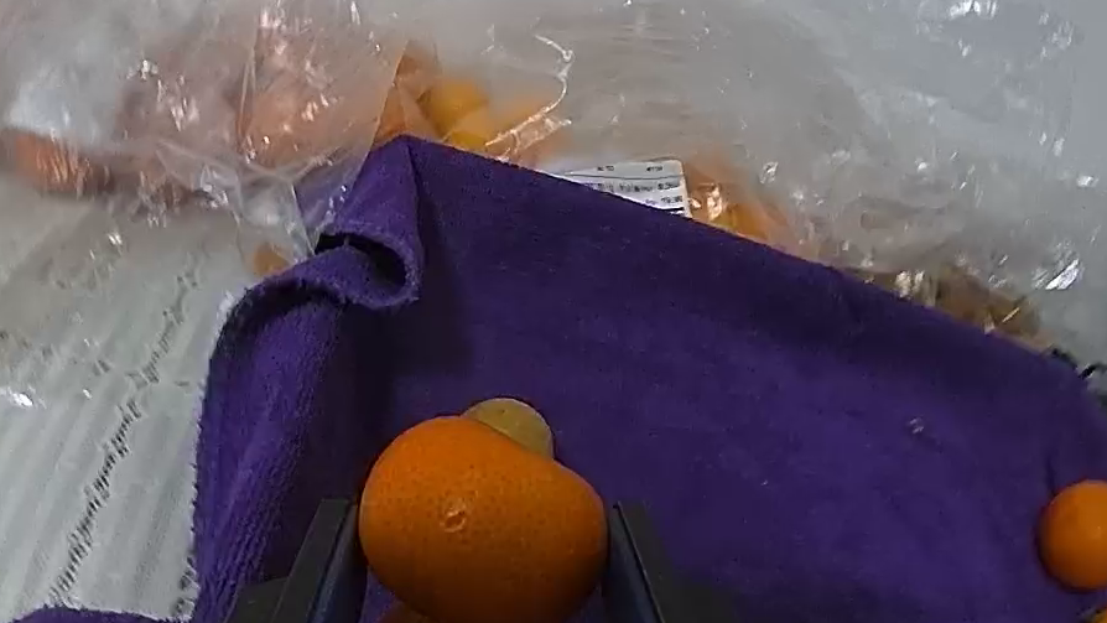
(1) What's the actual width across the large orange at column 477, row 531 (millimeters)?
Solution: 36 mm.
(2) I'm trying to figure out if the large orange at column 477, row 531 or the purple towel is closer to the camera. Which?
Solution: The large orange.
